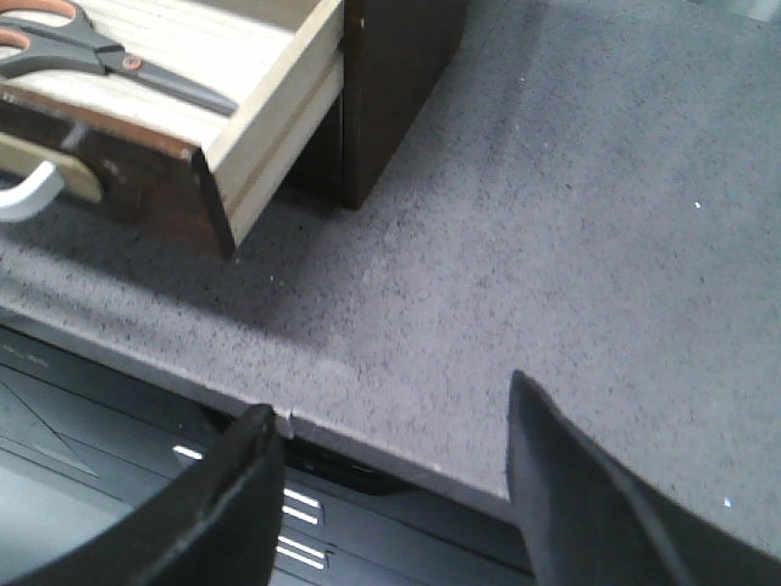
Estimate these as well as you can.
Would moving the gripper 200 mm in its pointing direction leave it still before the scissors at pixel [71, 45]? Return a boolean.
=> true
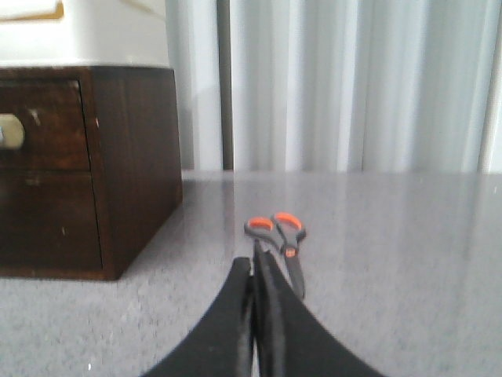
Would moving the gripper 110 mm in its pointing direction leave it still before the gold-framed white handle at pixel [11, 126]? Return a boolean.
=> true
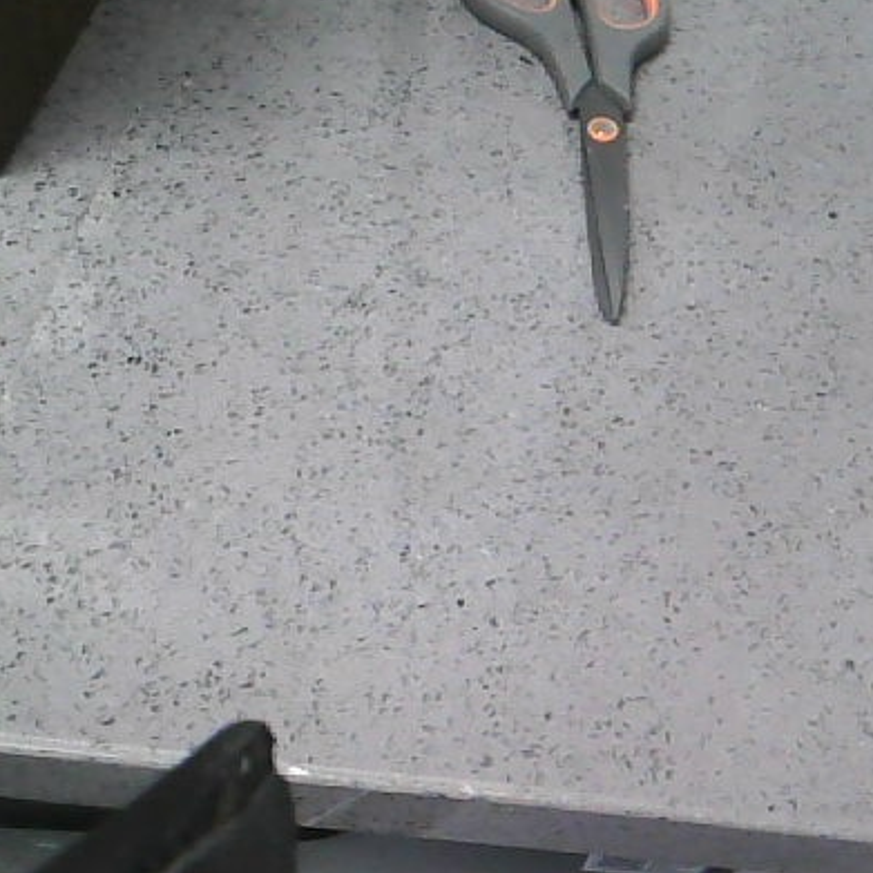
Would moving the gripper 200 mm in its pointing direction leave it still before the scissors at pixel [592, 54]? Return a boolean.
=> true
